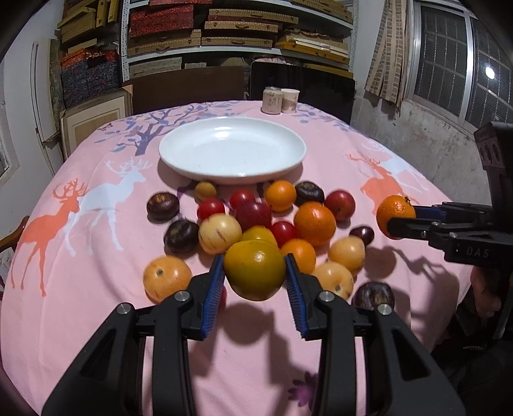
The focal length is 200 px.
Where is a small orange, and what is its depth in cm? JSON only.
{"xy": [314, 221], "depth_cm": 18.6}
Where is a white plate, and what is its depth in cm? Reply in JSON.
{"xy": [223, 150], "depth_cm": 35.0}
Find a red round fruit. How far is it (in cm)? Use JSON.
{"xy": [340, 203], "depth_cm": 22.0}
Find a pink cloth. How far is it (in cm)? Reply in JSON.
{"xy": [255, 367], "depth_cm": 11.0}
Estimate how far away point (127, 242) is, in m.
0.18
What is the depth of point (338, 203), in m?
0.22
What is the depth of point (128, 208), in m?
0.23
